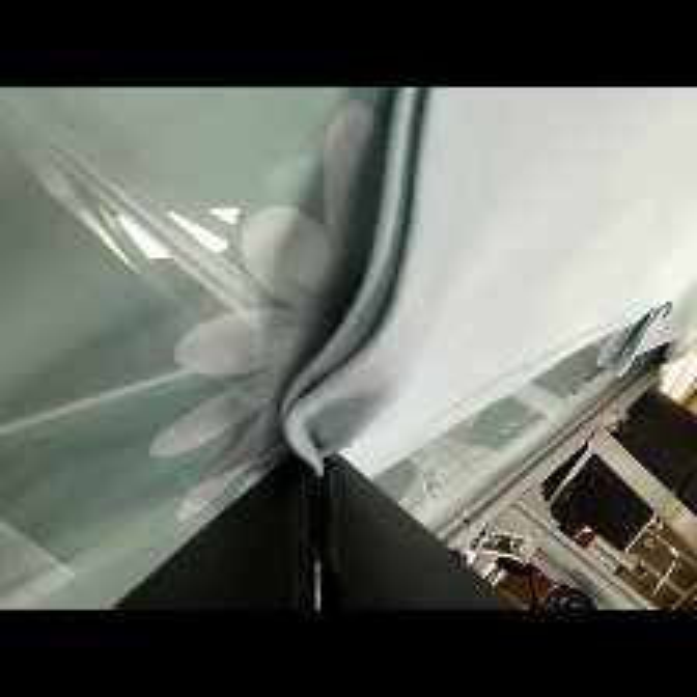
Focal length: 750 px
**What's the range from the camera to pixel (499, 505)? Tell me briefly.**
The camera is 46.0 cm from pixel (499, 505).

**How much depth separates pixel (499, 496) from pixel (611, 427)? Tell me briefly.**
14.4 cm more distance.

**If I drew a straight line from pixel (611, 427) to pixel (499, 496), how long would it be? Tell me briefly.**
I get 19.3 cm.

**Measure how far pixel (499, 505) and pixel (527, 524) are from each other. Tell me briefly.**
I'd say 3.4 cm.

